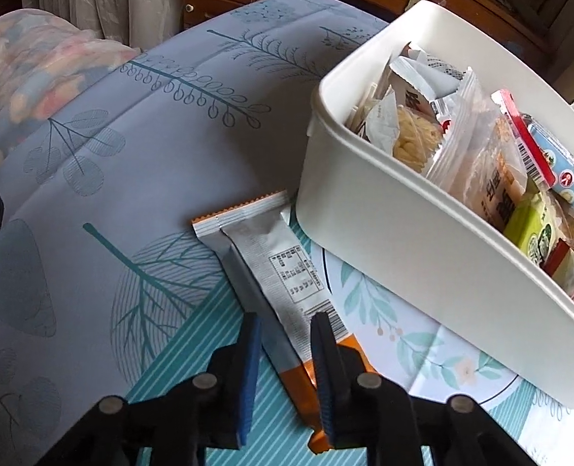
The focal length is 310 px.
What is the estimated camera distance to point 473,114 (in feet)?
0.420

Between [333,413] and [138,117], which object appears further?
[138,117]

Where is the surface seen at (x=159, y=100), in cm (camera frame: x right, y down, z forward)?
(-9.6, -10.0, 20.5)

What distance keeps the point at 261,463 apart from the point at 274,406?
31 millimetres

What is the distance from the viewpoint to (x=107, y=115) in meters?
0.193

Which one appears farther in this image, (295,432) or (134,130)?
(134,130)

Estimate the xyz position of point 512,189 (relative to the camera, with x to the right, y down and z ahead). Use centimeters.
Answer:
(12.3, -2.5, 13.6)

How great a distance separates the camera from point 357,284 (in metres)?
0.168

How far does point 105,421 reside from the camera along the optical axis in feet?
0.182

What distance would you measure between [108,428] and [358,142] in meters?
0.106

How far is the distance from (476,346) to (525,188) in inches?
3.88

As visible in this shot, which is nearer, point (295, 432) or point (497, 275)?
point (497, 275)

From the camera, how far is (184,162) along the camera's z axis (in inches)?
7.23

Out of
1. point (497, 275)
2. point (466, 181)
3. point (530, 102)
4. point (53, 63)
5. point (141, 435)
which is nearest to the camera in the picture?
point (141, 435)

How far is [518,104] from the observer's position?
223mm

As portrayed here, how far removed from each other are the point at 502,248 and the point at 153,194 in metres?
0.176

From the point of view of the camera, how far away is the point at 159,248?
157 mm

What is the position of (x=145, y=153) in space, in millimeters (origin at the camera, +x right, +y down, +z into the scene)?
(-92, -52, 182)

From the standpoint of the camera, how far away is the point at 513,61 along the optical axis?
19.6 centimetres

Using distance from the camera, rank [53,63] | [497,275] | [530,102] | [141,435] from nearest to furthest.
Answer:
[141,435] < [497,275] < [530,102] < [53,63]

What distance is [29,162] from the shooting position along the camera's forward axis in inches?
6.47

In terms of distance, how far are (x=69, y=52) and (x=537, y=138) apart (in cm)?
64.6

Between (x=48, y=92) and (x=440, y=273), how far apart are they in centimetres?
52.8
